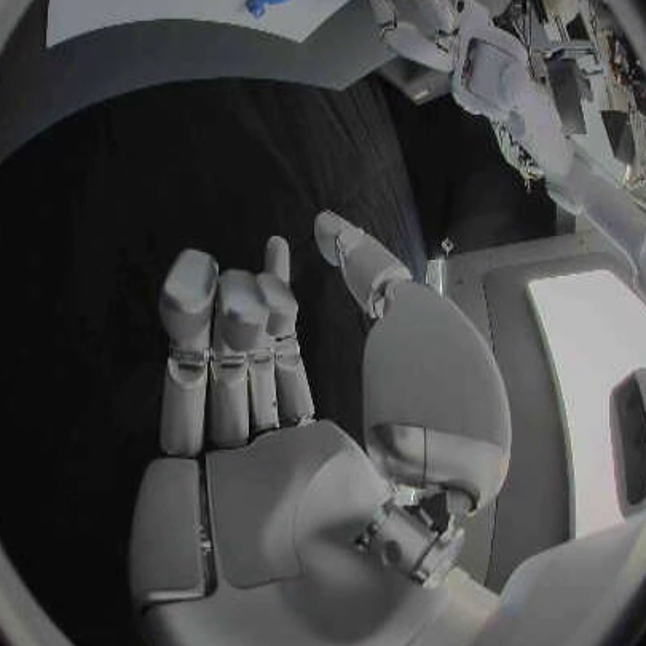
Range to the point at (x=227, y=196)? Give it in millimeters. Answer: 307 millimeters
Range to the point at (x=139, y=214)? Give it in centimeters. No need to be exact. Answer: 19 centimeters
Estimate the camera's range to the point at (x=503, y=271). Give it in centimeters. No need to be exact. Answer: 217 centimeters
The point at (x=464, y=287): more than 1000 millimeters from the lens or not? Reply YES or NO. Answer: YES
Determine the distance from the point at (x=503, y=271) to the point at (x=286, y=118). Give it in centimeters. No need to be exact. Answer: 299 centimeters
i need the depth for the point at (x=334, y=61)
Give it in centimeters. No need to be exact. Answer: 37 centimeters
